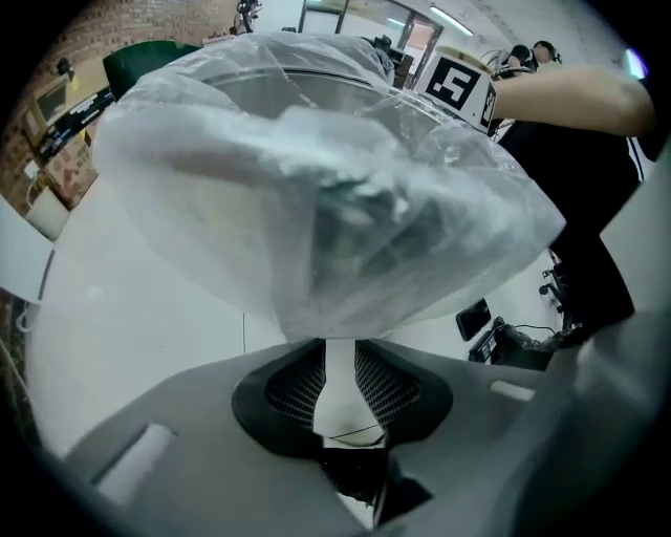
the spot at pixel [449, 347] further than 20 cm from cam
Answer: Yes
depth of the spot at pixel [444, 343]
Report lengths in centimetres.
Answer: 32.6
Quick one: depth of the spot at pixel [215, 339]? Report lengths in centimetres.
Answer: 23.0
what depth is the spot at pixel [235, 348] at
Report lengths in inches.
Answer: 9.2
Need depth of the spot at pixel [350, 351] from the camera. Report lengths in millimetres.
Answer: 276
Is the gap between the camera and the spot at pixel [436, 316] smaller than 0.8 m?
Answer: Yes
